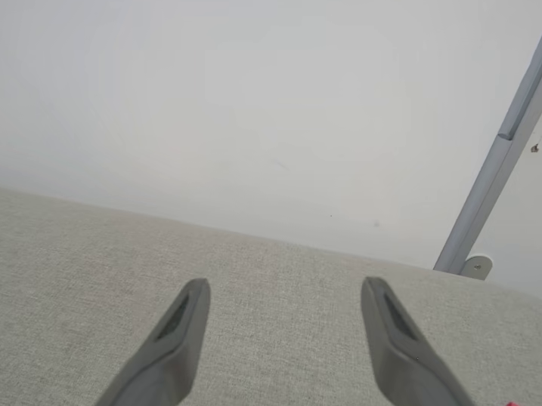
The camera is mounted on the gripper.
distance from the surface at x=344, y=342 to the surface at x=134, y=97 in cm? 38.8 centimetres
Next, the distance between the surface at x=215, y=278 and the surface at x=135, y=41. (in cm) 30.6 centimetres
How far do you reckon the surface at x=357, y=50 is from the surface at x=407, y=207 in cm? 22.0 centimetres
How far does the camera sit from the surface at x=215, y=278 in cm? 31.8 centimetres
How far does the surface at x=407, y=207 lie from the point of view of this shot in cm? 51.5 centimetres
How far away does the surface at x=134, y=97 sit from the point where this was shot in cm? 48.0 centimetres
